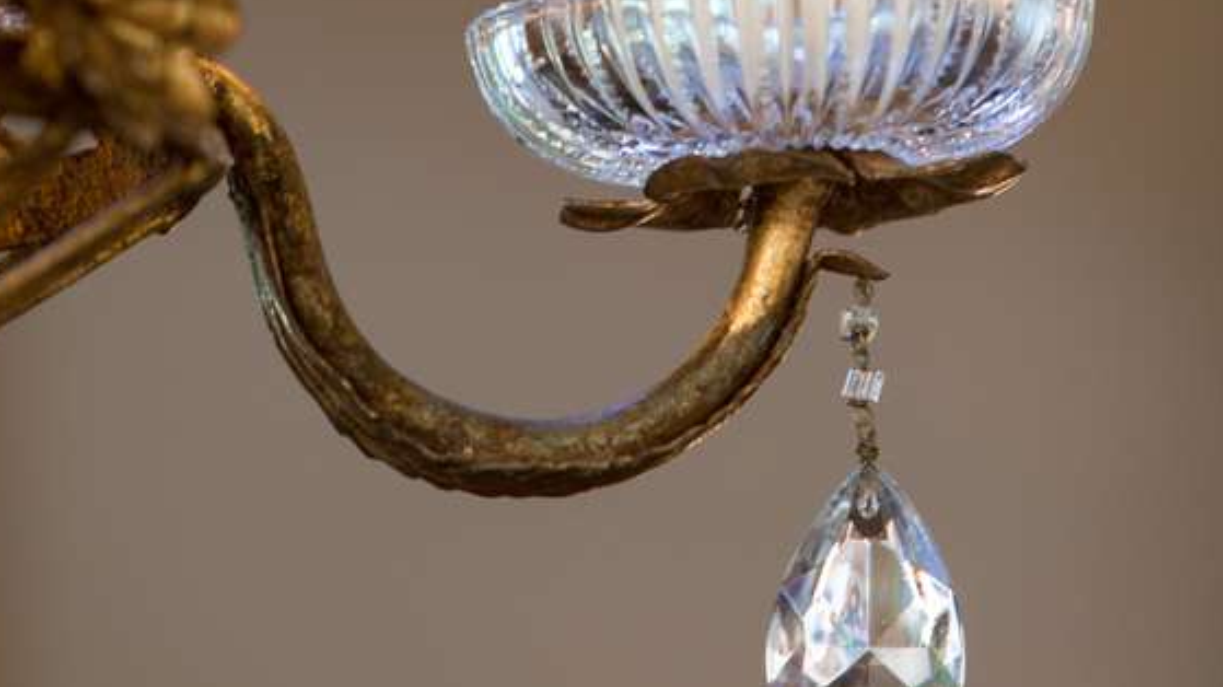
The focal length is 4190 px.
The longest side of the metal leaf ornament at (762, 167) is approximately 74 millimetres.
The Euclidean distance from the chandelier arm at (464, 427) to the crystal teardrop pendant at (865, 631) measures 77 millimetres.
